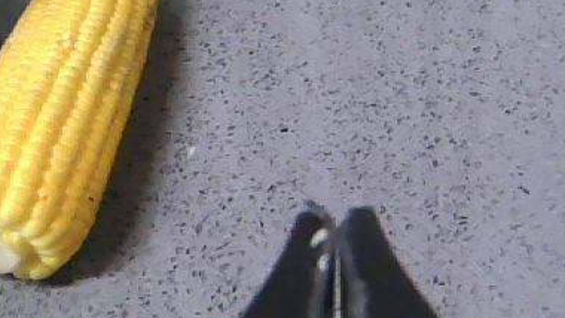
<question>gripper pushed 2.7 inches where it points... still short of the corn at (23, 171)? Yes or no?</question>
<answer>Yes</answer>
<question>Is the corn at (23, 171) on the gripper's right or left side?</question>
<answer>left</answer>
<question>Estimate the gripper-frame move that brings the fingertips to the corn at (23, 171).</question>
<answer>Left 3.6 inches, down 1.4 inches, forward 3.7 inches</answer>
